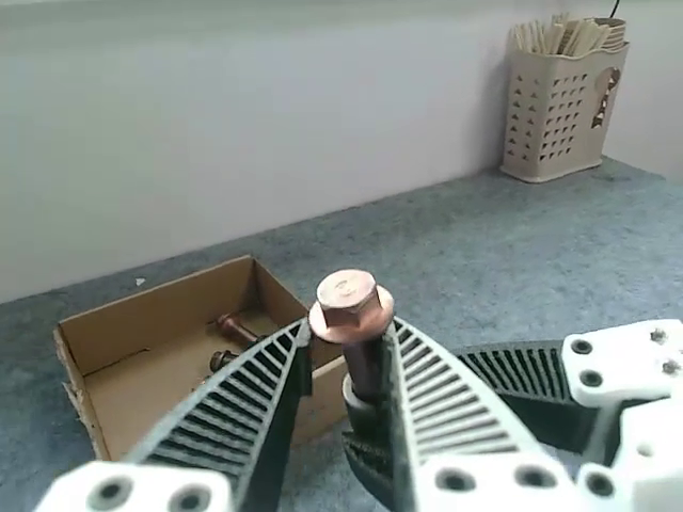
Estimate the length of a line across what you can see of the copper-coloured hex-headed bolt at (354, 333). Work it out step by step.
Real span ≈ 1.7 cm
Edges: (311, 327), (379, 338)
Span in pixels = sqrt((379 - 311)^2 + (338 - 327)^2) = 69 px
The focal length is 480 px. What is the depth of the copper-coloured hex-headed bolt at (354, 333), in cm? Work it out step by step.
Depth = focal length * real span / span in pixels = 480 * 1.7 / 69 = 11.8 cm
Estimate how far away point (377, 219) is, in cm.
56.5
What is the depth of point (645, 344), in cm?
12.6
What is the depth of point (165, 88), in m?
0.432
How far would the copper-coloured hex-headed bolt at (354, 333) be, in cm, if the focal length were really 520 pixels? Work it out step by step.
Depth = focal length * real span / span in pixels = 520 * 1.7 / 69 = 12.8 cm
